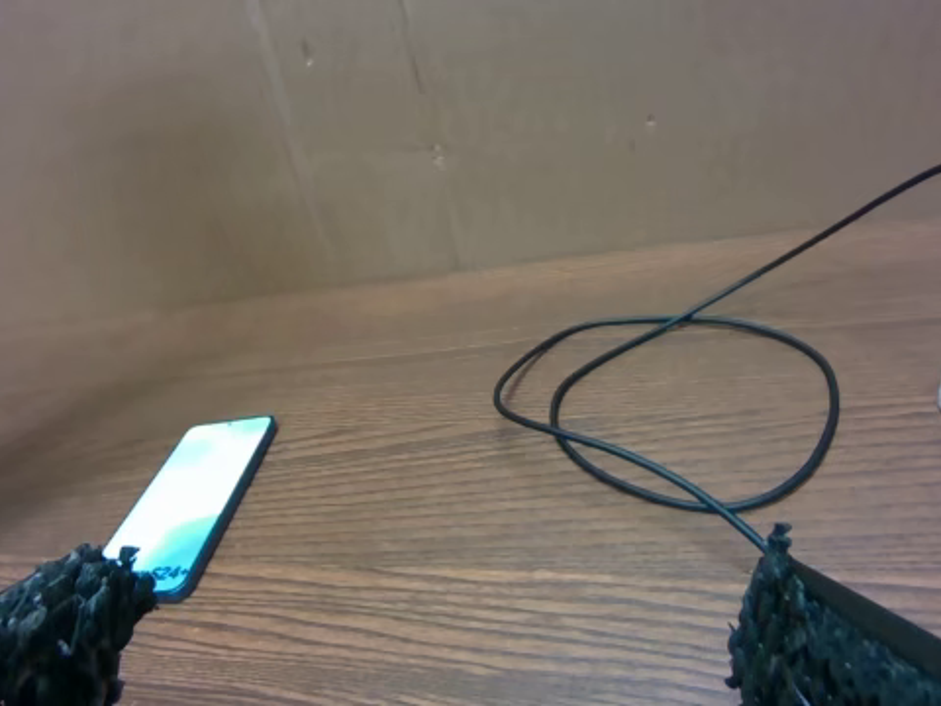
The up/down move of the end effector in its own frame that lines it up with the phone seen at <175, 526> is 7.5 inches down.
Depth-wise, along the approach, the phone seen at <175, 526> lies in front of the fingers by 9.4 inches.
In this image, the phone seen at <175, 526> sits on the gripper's left.
